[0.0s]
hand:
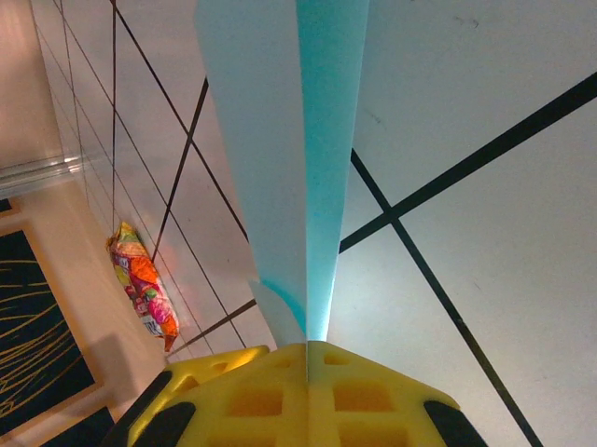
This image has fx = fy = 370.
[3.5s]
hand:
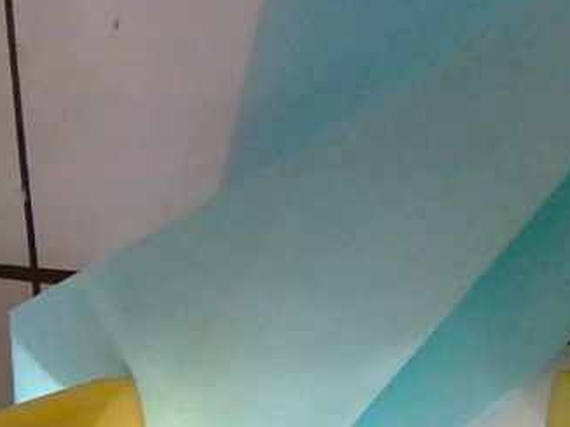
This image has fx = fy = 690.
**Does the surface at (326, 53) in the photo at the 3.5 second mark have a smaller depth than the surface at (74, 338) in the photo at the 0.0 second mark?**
Yes.

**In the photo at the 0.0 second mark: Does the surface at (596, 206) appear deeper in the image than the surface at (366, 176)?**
No.

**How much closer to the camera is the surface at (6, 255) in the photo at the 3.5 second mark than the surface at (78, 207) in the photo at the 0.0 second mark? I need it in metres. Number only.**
0.525

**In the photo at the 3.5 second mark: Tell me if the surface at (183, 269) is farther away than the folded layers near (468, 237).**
Yes.

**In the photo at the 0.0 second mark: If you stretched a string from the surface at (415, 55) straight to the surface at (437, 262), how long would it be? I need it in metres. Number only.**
0.058

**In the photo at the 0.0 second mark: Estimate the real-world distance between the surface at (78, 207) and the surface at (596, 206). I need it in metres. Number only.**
0.809

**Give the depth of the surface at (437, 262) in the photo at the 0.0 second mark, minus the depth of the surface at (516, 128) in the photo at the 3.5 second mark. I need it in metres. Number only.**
0.026

